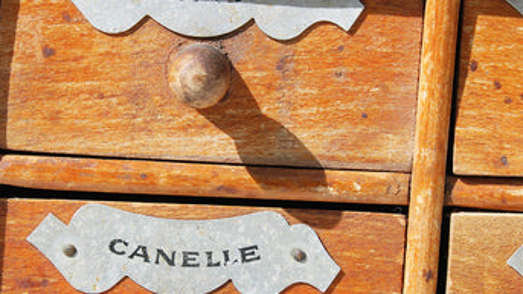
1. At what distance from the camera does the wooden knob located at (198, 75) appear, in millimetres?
307 mm
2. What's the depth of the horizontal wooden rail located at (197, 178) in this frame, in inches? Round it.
13 in
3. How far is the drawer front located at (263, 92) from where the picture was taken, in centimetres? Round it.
33 cm
